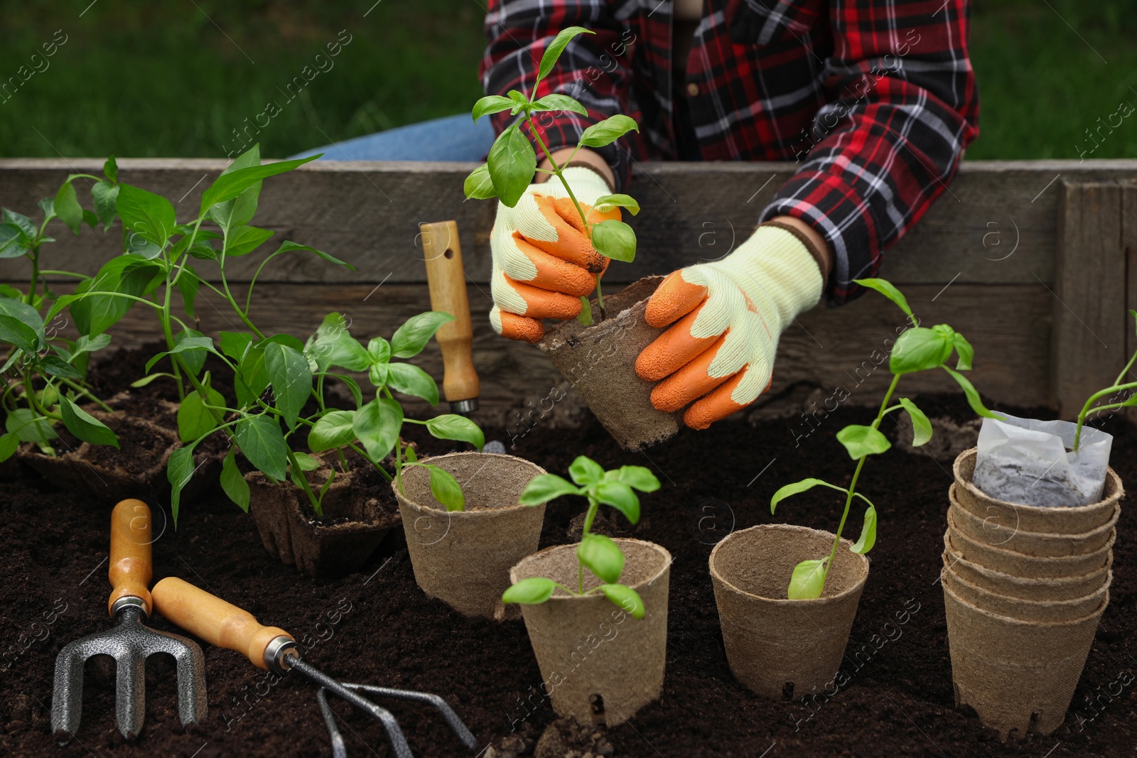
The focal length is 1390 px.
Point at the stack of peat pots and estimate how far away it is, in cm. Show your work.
Pixel: (1023, 600)
Edge pixels: (1005, 737), (1030, 507)
Span in the image = √((1030 − 1005)² + (737 − 507)²) = 231 px
Actual span ≈ 12.0 cm
Depth = focal length × actual span / span in the image = 1390 × 12.0 / 231 = 72.2 cm
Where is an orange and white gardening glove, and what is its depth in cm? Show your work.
Pixel: (727, 325)
Edge pixels: (659, 409), (797, 236)
Span in the image = √((797 − 659)² + (409 − 236)²) = 221 px
Actual span ≈ 14.0 cm
Depth = focal length × actual span / span in the image = 1390 × 14.0 / 221 = 88.1 cm
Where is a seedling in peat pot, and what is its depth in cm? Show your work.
Pixel: (873, 439)
Edge pixels: (797, 599), (937, 326)
Span in the image = √((937 − 797)² + (599 − 326)²) = 307 px
Actual span ≈ 15.4 cm
Depth = focal length × actual span / span in the image = 1390 × 15.4 / 307 = 69.7 cm
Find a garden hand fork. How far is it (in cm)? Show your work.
Pixel: (128, 636)
Edge pixels: (122, 732), (138, 500)
Span in the image = √((138 − 122)² + (732 − 500)²) = 233 px
Actual span ≈ 13.3 cm
Depth = focal length × actual span / span in the image = 1390 × 13.3 / 233 = 79.3 cm
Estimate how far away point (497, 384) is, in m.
1.206
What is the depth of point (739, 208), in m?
1.130
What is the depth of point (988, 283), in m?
1.136
